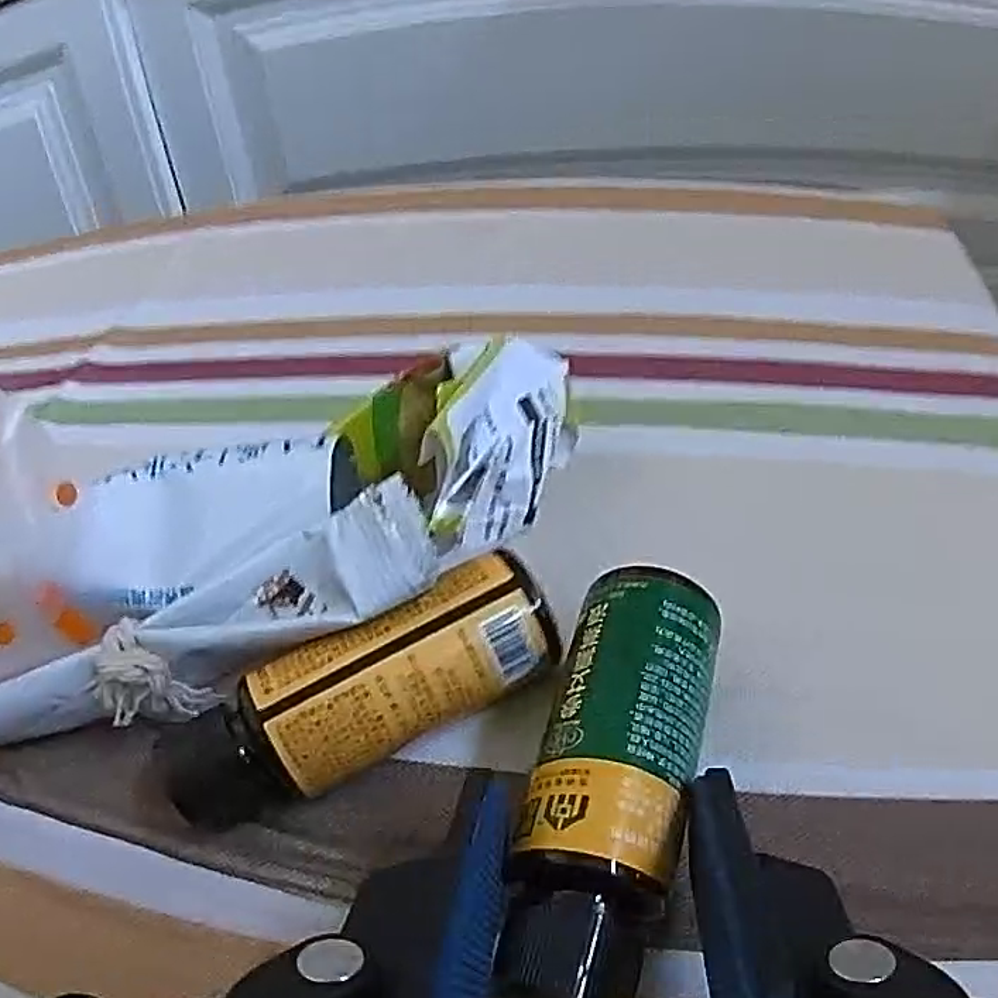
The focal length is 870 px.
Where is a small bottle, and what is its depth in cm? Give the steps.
Position in the image: (335, 706)
Edges: (325, 636), (386, 757)
Size in the image = sqrt((386 - 325)^2 + (757 - 636)^2) = 136 px
Actual size ≈ 2.2 cm
Depth = focal length * actual size / size in the image = 870 * 2.2 / 136 = 14.1 cm
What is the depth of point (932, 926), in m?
0.121
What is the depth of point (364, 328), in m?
0.245
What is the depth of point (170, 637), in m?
0.139
